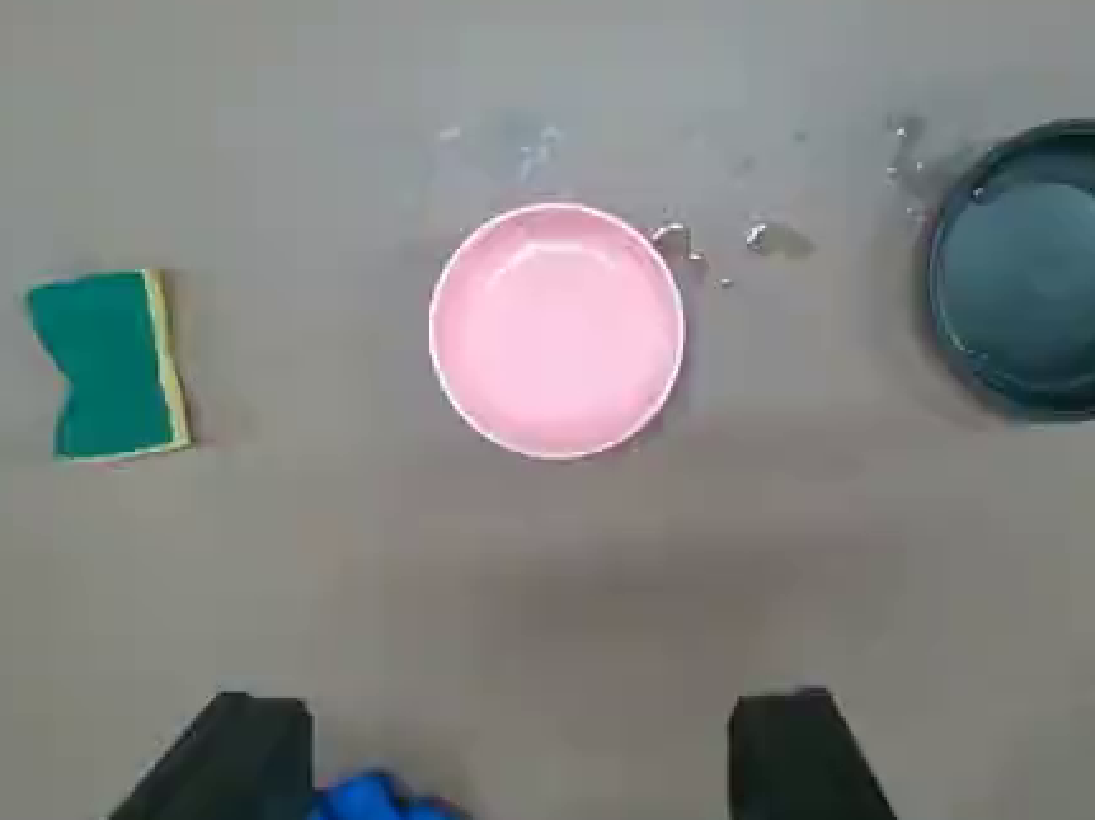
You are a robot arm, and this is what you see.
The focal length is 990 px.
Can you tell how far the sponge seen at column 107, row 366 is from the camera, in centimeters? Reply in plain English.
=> The sponge seen at column 107, row 366 is at a depth of 55.2 cm.
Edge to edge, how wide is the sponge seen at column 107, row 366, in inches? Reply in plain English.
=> The real-world width of the sponge seen at column 107, row 366 is close to 2.5 in.
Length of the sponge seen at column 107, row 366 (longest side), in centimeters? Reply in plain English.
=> In the real world, the longest dimension of the sponge seen at column 107, row 366 is about 10.5 cm.
